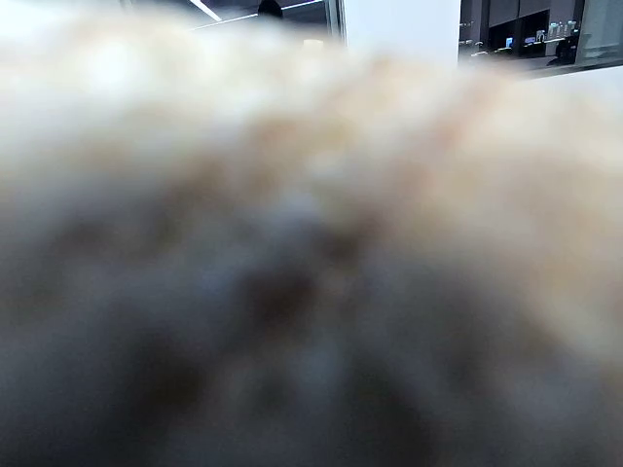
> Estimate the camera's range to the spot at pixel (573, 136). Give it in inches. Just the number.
2.5
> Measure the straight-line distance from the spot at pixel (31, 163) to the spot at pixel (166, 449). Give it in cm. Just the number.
4.2
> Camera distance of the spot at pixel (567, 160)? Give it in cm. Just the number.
6.0
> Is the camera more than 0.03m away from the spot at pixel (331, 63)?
Yes.
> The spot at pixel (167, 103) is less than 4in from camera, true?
Yes.
